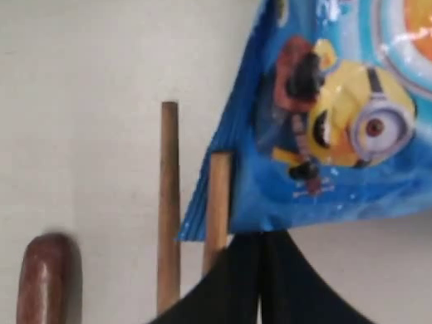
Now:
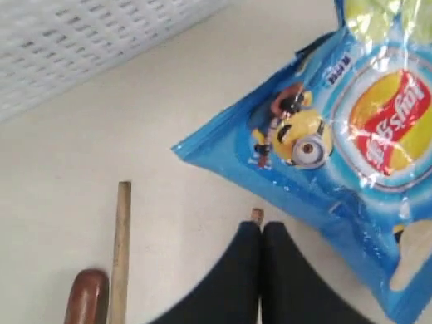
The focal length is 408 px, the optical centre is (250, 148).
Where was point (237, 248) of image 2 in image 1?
on the gripper
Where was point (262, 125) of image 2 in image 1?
moved
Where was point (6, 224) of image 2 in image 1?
out of view
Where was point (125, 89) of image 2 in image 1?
out of view
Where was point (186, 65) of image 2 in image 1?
out of view
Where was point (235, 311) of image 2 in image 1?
on the gripper
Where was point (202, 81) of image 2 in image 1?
out of view
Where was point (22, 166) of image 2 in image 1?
out of view
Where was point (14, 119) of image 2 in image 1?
out of view
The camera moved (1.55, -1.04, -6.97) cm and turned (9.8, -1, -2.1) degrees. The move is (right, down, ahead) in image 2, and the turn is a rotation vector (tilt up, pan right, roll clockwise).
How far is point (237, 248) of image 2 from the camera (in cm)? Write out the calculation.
Match in image 1: it moves with the camera, so can't triangulate
Estimated depth ≈ 9.7 cm
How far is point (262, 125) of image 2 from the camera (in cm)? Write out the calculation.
Match in image 1: it moved, so can't triangulate
Estimated depth ≈ 16.0 cm
